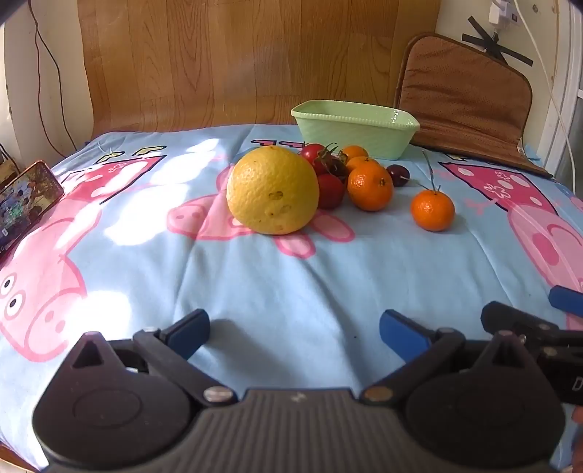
Taking the brown cushion located at (x=466, y=98) as the fixed target, in which direction, right or left, must the big yellow citrus located at (x=272, y=190) travel within the frame?
Answer:
Right.
In this wrist-camera image, is the green basket located at (x=355, y=127) farther from the camera than the big yellow citrus located at (x=272, y=190) or closer to it?
Answer:
Farther.
What is the depth of the brown cushion located at (x=466, y=98) relative to the big yellow citrus located at (x=272, y=190), as seen from the camera: closer or farther?
Answer:
Farther.
The green basket located at (x=355, y=127) doesn't move. Which way, right or left, does the brown cushion located at (x=466, y=98) need to travel in the image to reach it?
Answer:
Left.
In the frame, is the dark cherry located at (x=398, y=174) to the right or to the left of the big yellow citrus located at (x=272, y=190)?
Answer:
Right.
